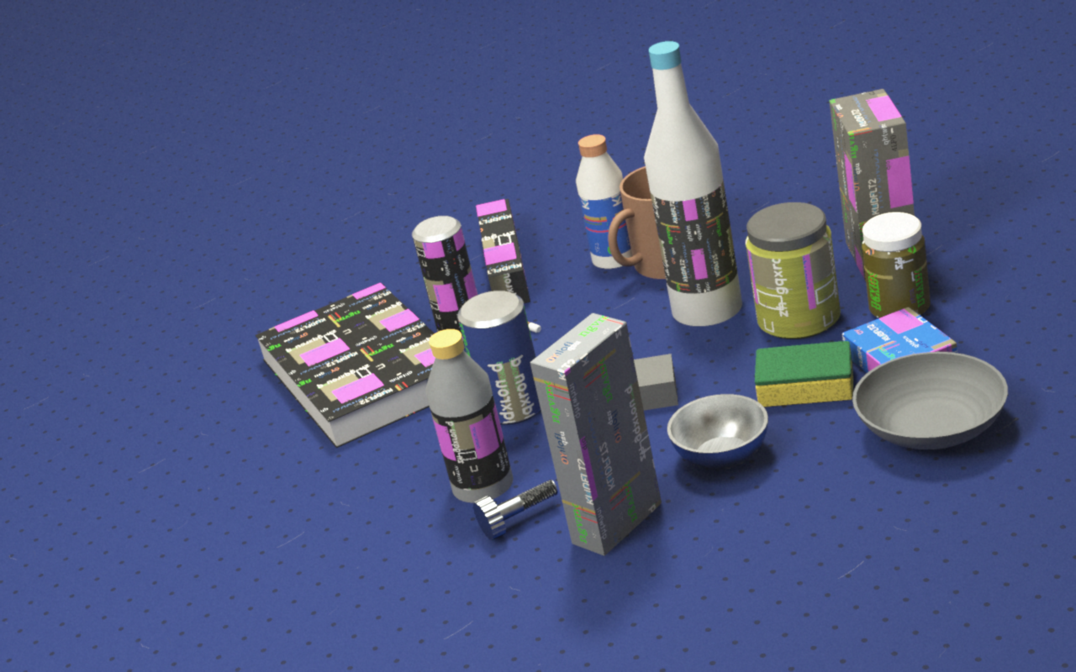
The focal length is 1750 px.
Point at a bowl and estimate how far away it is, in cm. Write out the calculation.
Location: (930, 399)
Edge pixels: (852, 400), (1004, 400)
Size in pixels = 1004 − 852 = 152 px
True size ≈ 13.6 cm
Distance from the camera = focal length × true size ÷ size in pixels = 1750 × 13.6 ÷ 152 = 156.6 cm
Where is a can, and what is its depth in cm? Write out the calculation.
Location: (445, 269)
Edge pixels: (425, 285), (472, 274)
Size in pixels = √((472 − 425)² + (285 − 274)²) = 48 px
True size ≈ 5.1 cm
Distance from the camera = focal length × true size ÷ size in pixels = 1750 × 5.1 ÷ 48 = 185.9 cm
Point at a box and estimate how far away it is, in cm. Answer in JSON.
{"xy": [597, 432], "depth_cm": 150.2}
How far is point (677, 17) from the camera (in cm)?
260.6
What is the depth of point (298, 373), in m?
1.859
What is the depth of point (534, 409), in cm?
175.5
